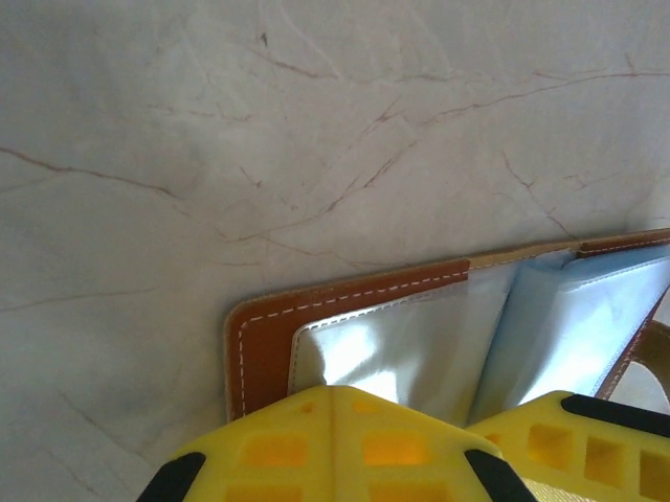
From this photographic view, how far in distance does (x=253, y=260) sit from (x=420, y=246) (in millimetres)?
39

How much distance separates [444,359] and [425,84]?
2.75 inches

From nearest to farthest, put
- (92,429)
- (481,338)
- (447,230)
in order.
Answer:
(92,429) < (447,230) < (481,338)

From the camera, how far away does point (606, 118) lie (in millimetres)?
106

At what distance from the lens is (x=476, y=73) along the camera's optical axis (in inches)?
3.13

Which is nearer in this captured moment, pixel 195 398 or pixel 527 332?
pixel 195 398

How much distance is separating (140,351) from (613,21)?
121 mm

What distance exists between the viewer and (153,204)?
0.061 metres

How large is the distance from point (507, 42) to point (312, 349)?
0.237 feet

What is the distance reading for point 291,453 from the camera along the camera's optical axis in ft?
0.233

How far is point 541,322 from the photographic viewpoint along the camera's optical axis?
10.8 cm

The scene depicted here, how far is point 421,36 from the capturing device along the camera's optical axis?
7.0cm

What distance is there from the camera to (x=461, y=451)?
0.205ft

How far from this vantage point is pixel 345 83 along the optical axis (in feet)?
0.221

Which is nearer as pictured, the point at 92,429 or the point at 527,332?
the point at 92,429

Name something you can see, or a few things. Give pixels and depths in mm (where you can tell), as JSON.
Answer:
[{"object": "card holder", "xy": [262, 345], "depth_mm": 77}, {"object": "clear pockets", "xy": [398, 345]}]

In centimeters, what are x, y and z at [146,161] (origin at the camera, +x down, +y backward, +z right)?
(-1.3, -5.8, -2.6)

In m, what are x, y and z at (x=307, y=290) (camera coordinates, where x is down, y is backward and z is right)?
(0.007, -0.080, -0.004)
